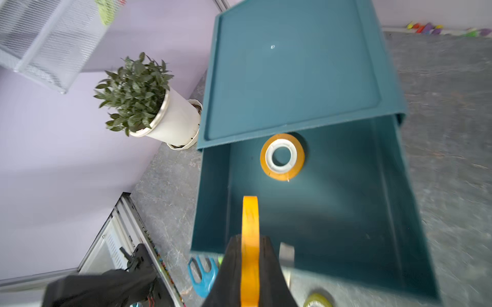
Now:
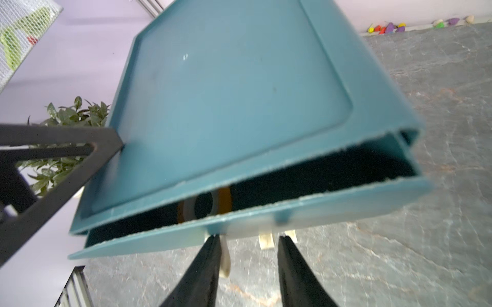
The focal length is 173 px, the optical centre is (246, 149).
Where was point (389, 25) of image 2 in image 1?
[427, 25]
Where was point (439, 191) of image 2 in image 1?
[427, 170]
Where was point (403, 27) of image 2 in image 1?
[439, 29]
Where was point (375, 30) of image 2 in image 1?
[413, 27]
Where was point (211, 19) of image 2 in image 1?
[296, 23]
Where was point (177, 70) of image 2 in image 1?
[268, 57]
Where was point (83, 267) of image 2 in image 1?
[129, 193]
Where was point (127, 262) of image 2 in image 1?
[169, 193]
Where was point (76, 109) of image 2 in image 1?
[142, 63]
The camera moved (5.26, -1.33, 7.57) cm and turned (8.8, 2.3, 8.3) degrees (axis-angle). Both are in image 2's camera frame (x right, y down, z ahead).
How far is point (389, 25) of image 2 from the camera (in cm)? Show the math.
In image 1: (427, 25)
Lens distortion: small, but non-square pixels can throw off triangulation
Depth by eye ≈ 29.4 cm
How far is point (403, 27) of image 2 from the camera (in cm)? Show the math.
In image 1: (439, 29)
Lens distortion: small, but non-square pixels can throw off triangulation
Depth by eye ≈ 28.4 cm
